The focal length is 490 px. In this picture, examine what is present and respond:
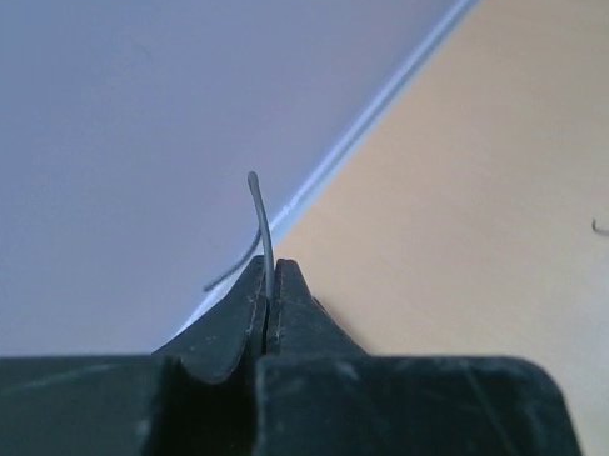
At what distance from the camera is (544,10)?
2.225 ft

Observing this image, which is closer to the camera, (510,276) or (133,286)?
(510,276)

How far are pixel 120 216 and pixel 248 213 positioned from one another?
192 mm

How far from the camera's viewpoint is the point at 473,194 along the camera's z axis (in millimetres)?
615

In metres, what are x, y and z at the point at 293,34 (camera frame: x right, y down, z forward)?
(-0.014, -0.245, 0.608)

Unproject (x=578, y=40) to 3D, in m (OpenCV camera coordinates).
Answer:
(0.358, -0.246, 0.634)

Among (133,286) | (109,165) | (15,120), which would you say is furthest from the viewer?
(133,286)

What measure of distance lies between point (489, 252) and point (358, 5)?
366 millimetres

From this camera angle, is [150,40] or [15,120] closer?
[15,120]

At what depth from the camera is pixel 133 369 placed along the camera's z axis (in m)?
0.034

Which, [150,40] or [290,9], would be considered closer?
[150,40]

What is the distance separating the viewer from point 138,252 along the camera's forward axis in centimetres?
63.4

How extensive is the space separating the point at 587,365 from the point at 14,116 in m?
0.606

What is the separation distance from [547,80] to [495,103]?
0.067 meters

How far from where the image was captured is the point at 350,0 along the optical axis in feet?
2.090

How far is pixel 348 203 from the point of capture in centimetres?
70.1

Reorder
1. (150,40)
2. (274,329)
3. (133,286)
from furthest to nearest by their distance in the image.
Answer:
(133,286) → (150,40) → (274,329)

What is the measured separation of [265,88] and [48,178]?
0.280 metres

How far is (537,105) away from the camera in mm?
623

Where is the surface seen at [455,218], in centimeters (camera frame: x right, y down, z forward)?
(18.8, -1.3, 61.2)

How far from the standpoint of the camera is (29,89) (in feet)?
1.494

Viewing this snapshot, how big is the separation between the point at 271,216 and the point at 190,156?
18.5cm

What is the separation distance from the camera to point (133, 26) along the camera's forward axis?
0.485 m
